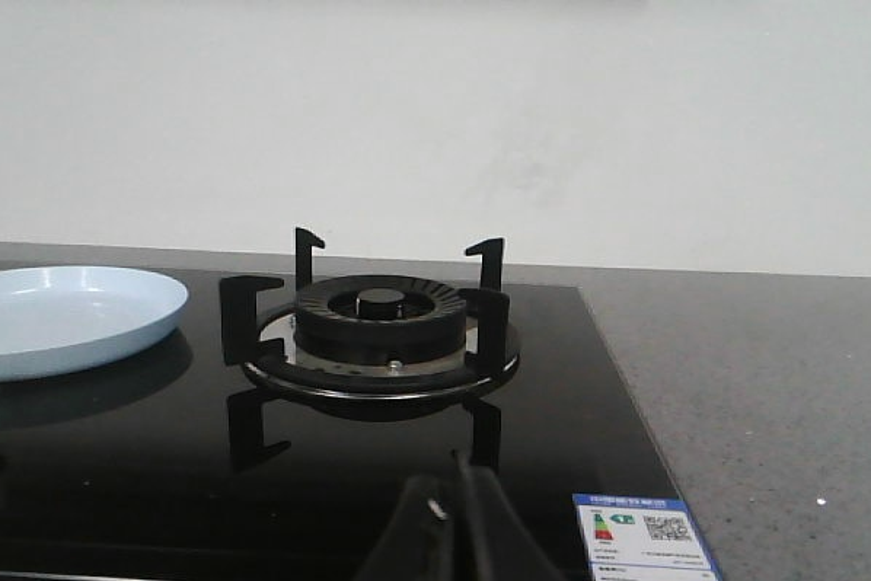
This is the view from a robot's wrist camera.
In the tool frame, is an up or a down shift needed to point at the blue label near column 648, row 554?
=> down
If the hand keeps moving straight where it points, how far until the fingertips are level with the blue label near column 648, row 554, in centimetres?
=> 12.4 centimetres
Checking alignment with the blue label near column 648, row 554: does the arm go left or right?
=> right
